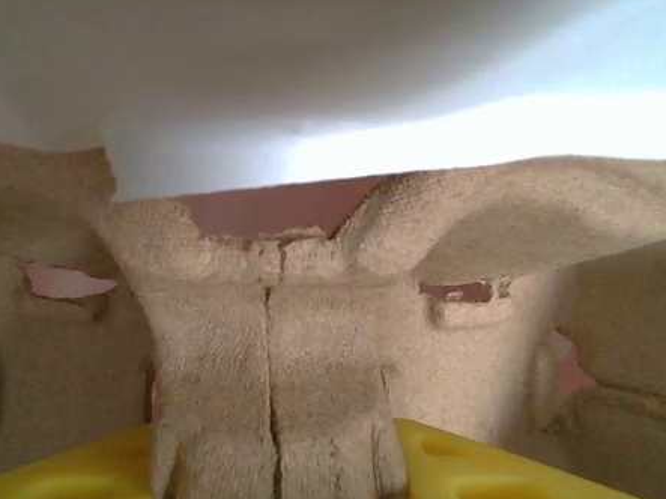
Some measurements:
**How far does the camera sit from the spot at pixel (441, 375)? Use cm. Answer in a sentence.**
The camera is 12.0 cm from the spot at pixel (441, 375).

**is the spot at pixel (477, 368) behind the spot at pixel (388, 187) depth-wise
(Y/N)**
Y

**For this image, is the spot at pixel (415, 176) less than 10 cm away from the camera? (Y/N)**
Y

**Estimate the distance between the camera and the pulp cup carrier at (274, 361). Use cm. Answer in a sentence.**
The pulp cup carrier at (274, 361) sits about 6.9 cm away.

**Camera-to-spot at pixel (534, 176) range? Use cm. Tell me briefly.**
7.6 cm or so.

**Give the 3D distance separating the pulp cup carrier at (274, 361) and the spot at pixel (650, 117). Use cm. Tell me briefly.**
About 5.2 cm apart.

**how far away is the spot at pixel (644, 203) from the camera in this shot
Use cm. Answer in a sentence.**
It's 8.4 cm away.

**Estimate the distance between the camera and the spot at pixel (650, 117). Use cm. Tell me briefly.**
Somewhere near 7.2 cm.

